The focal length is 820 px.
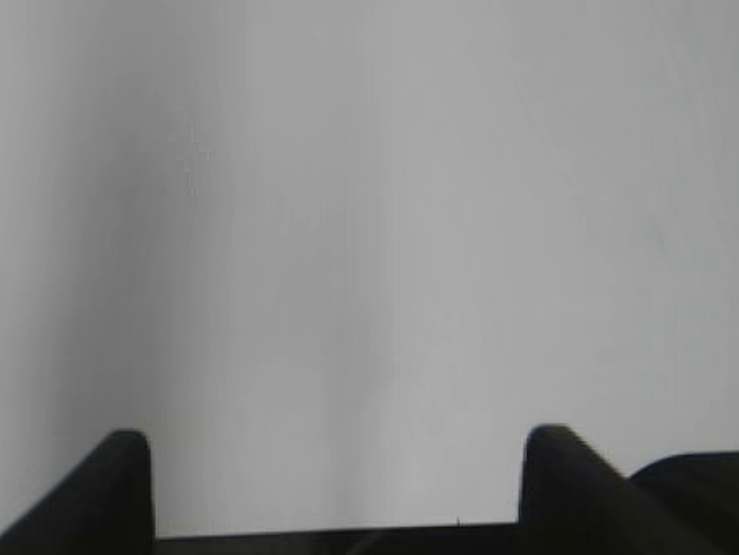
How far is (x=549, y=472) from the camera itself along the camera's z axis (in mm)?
108

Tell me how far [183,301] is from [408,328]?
9.8cm

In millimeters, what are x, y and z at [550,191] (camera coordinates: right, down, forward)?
(78, -37, 360)

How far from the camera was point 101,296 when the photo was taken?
0.350 meters

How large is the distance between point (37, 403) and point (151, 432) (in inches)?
1.98

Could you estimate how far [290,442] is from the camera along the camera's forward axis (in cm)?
35.2

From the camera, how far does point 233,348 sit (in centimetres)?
35.3

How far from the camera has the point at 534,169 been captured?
0.360 m

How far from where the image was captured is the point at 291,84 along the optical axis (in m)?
0.356

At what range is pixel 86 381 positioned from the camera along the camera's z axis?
0.349 m

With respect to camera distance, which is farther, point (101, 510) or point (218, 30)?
point (218, 30)

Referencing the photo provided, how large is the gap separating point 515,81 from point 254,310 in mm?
151

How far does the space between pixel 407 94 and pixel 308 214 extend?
0.223 feet

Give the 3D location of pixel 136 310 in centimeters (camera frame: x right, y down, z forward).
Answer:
(-10.1, 1.4, 35.1)

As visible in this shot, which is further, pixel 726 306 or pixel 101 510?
pixel 726 306

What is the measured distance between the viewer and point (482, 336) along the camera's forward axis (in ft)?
1.174

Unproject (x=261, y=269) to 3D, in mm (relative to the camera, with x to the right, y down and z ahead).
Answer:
(-47, -3, 354)

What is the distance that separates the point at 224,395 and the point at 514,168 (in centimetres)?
15.9

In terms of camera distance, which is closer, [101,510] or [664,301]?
[101,510]

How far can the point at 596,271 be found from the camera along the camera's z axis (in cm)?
36.1

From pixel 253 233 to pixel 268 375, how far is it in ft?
0.203
